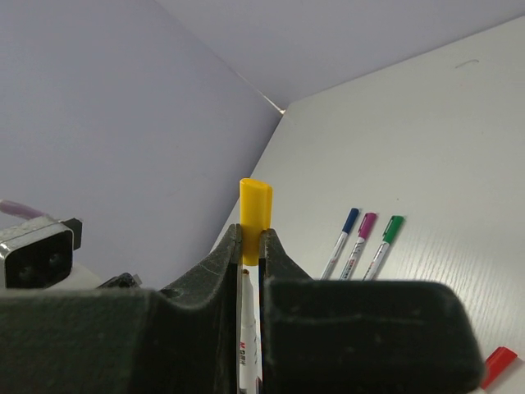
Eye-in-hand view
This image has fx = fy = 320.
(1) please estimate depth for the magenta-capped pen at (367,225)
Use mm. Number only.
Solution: 468
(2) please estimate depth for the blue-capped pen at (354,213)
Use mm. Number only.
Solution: 501
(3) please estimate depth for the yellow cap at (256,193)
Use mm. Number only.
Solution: 137
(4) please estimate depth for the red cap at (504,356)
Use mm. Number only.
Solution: 272
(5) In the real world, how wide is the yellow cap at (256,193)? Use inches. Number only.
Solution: 0.5
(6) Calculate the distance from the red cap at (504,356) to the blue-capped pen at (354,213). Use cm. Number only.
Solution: 26.3
